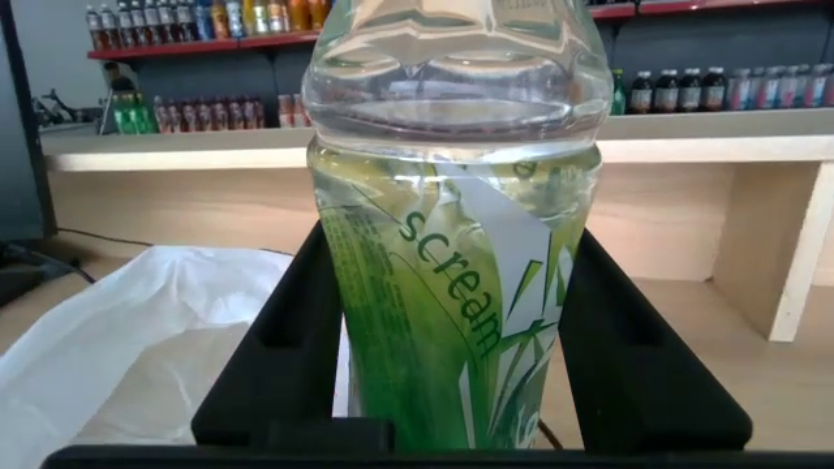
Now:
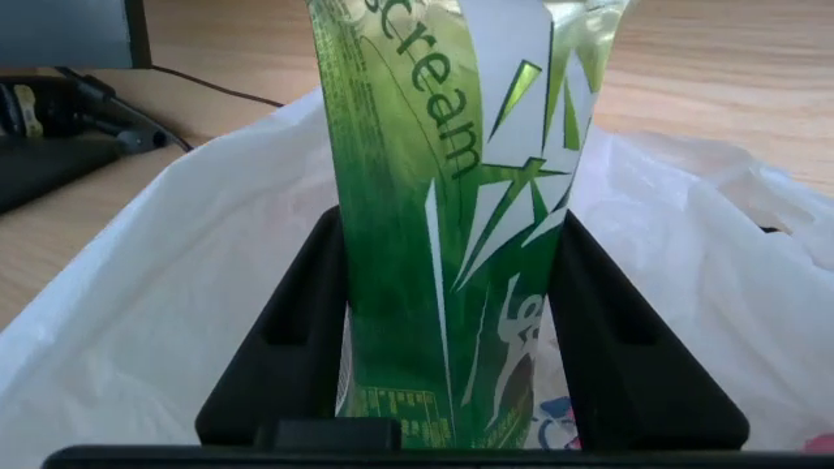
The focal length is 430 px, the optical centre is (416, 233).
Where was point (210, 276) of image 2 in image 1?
[61, 353]
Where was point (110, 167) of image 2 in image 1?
[32, 291]
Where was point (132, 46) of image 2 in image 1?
[43, 224]
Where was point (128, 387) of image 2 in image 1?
[17, 399]
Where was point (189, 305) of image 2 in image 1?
[49, 366]
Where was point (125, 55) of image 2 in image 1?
[38, 230]
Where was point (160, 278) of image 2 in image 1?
[34, 355]
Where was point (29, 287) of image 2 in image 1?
out of view
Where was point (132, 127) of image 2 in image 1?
[51, 259]
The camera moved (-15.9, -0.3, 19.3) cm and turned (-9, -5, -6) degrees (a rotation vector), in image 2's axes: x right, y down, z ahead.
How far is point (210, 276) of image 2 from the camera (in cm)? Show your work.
Same point in image 1: (61, 353)
Lens distortion: small
Without the rotation = (61, 353) rotated by (9, 5, 6) degrees = (121, 245)
Parallax in x = 121 - 210 = -89 px
Pixels from centre = 121 - 416 = -295 px
Depth = (focal length * move right - pixels from centre * move ahead) / parallax = (430 * (-15.9) - (-295) * 19.3) / (-89) = (-6837 - (-5693.5)) / (-89) = -1143.5 / (-89) = 12.8 cm
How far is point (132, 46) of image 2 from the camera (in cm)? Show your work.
Same point in image 1: (43, 224)
Lens distortion: small
Without the rotation = (43, 224) rotated by (9, 5, 6) degrees = (103, 123)
Parallax in y = 123 - 46 = 77 px
Pixels from centre = 123 - 233 = -110 px
Depth = (focal length * move down - pixels from centre * move ahead) / parallax = (430 * (-0.3) - (-110) * 19.3) / 77 = (-129 - (-2123)) / 77 = 1994 / 77 = 25.9 cm
